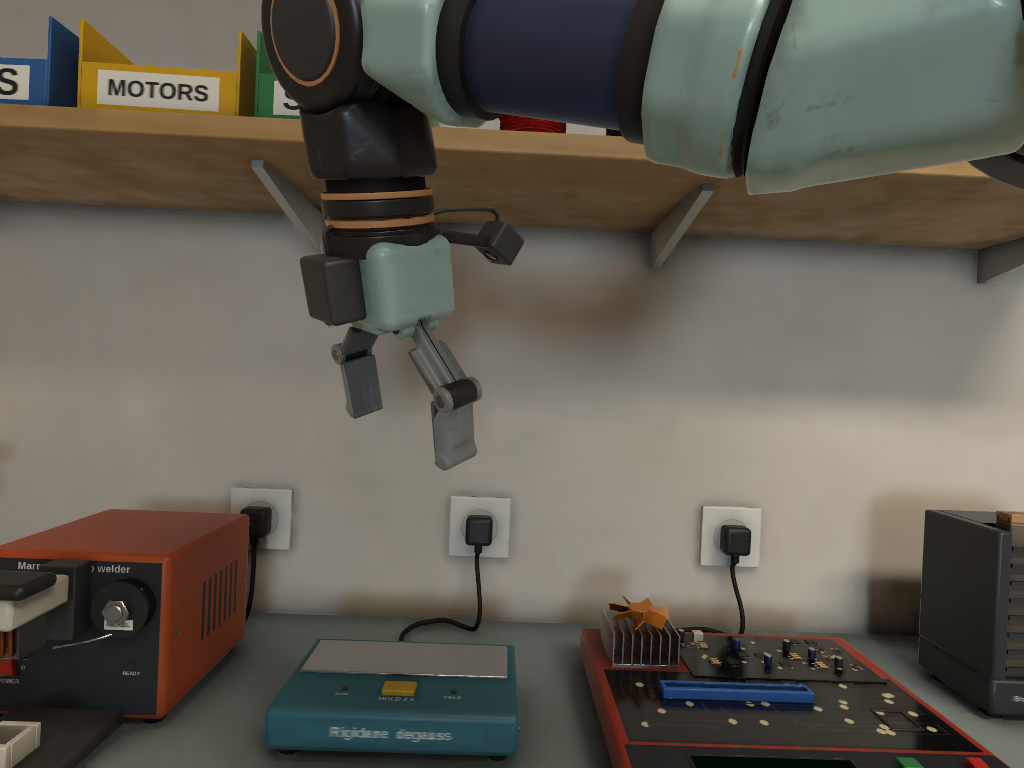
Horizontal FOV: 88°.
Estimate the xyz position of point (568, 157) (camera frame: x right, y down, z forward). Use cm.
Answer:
(5.3, -21.4, 50.4)

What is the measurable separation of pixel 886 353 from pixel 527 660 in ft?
2.108

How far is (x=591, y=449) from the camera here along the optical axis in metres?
0.746

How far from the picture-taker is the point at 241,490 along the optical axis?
72.8 centimetres

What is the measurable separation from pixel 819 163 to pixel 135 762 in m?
0.635

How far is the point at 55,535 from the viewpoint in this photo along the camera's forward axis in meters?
0.534

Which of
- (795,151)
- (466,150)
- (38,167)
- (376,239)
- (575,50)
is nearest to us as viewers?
(795,151)

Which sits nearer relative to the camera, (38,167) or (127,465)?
(38,167)

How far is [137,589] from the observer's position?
476mm

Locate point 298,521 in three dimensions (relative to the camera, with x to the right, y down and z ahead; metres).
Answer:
(-0.296, 0.190, 0.739)

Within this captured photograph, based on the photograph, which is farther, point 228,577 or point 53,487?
point 53,487

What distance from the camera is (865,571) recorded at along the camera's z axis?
75.5 centimetres

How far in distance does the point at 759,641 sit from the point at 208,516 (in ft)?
2.169

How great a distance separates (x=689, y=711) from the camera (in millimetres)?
487

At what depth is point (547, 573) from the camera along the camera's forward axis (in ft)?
2.447

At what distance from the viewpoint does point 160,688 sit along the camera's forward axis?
0.489 metres

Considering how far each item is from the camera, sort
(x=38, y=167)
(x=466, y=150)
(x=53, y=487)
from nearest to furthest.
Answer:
(x=466, y=150) → (x=38, y=167) → (x=53, y=487)

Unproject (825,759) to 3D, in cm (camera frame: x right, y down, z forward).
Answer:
(25.3, 30.3, 43.0)

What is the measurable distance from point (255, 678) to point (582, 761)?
0.357 meters

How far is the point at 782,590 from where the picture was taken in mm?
753

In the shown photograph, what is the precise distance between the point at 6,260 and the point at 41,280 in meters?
0.054

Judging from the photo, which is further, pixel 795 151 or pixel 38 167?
pixel 38 167

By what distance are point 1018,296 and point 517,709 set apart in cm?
87.0
